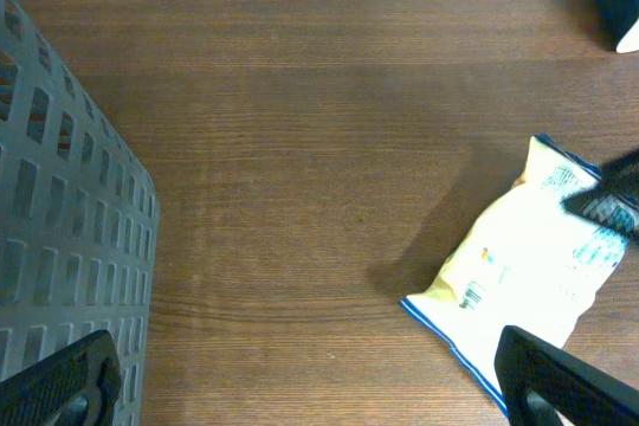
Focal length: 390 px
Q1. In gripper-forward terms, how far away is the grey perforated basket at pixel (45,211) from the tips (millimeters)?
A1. 95 mm

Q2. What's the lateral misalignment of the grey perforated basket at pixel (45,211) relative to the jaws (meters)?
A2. Left 0.127 m

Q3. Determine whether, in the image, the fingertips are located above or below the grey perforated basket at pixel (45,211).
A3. Below

